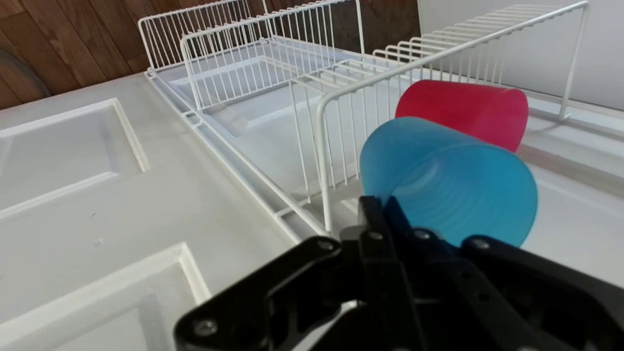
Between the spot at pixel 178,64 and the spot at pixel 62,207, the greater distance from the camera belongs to the spot at pixel 178,64.
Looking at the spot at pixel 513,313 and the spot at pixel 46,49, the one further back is the spot at pixel 46,49.
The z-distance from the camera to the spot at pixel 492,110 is 10.1 inches.
